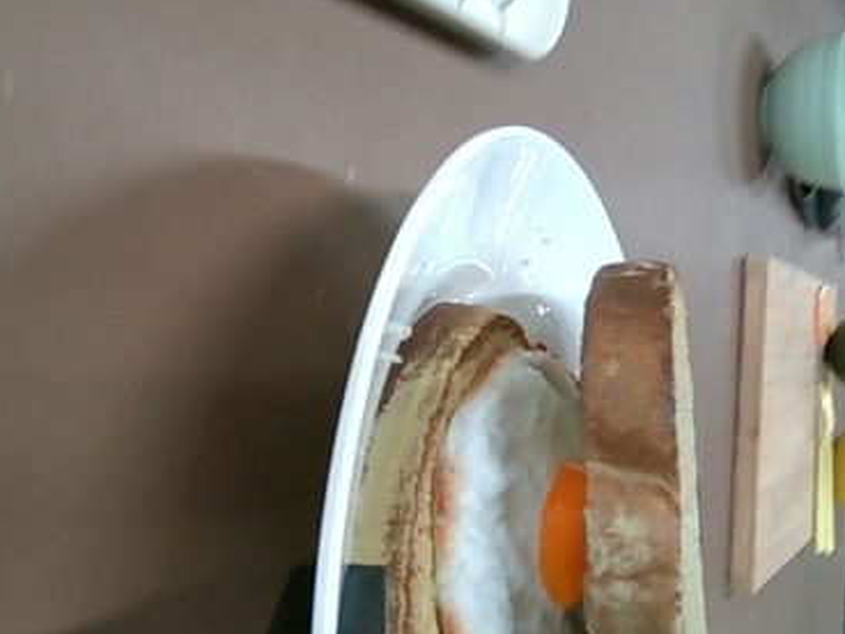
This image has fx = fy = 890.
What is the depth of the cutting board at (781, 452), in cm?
69.7
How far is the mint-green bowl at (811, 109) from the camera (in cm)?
65.8
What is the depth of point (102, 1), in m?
0.178
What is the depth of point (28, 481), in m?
0.166
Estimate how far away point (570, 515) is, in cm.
18.4
